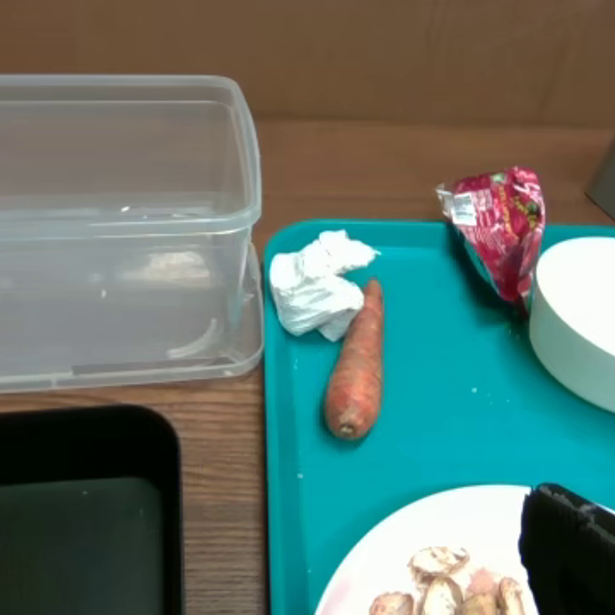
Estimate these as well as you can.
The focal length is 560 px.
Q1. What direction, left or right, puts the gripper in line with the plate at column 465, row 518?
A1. right

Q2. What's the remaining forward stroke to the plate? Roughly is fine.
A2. 10cm

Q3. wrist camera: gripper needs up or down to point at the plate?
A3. down

